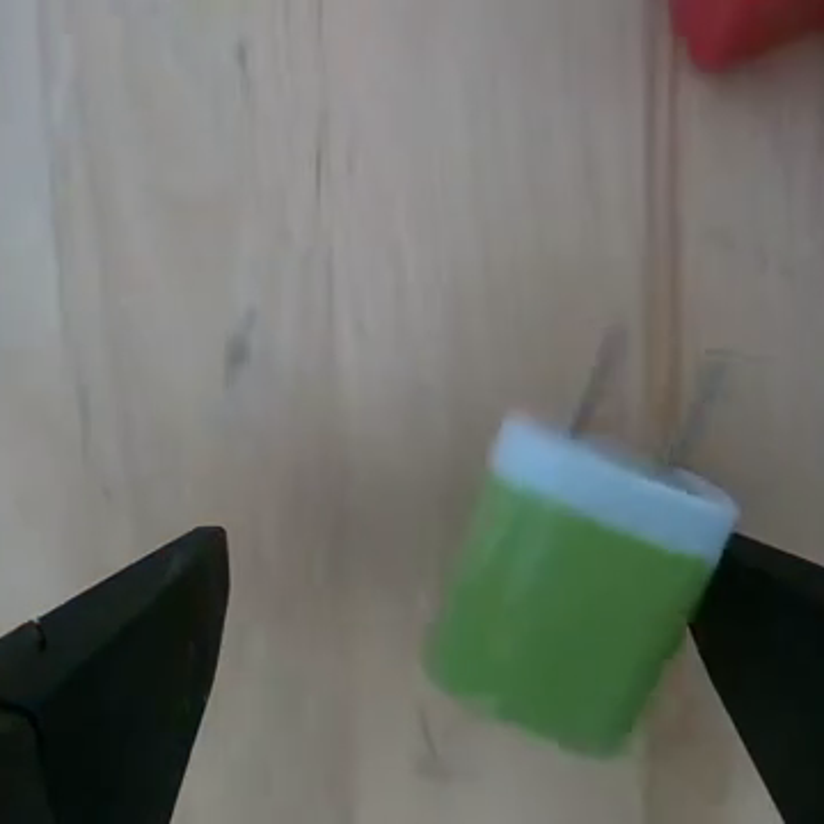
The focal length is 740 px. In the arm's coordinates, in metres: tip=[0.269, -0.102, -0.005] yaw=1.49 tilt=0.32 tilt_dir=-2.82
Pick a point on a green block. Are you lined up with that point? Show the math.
Green block: at (577, 600)
Spot straight below the gripper: (449, 548)
Offset right in the picture ≈ 0.015 m
Offset up in the picture ≈ -0.002 m
Picture right, in the arm's axes = (cos(yaw), sin(yaw)) = (cos(1.49), sin(1.49)) = (0.081, 0.997)
Picture up, in the arm's axes = (-sin(yaw), cos(yaw)) = (-0.997, 0.081)
Move = offset right · picture right + offset up · picture up = 0.015 · (0.081, 0.997) + (-0.002) · (-0.997, 0.081) = (0.003, 0.015) m
Target = tip + move = (0.269, -0.102) + (0.003, 0.015) = (0.272, -0.087) m
Length of the move = √(0.003² + 0.015²) = 0.015 m
Lined up (within 0.02 m)? 0.015 < 0.02, so yes
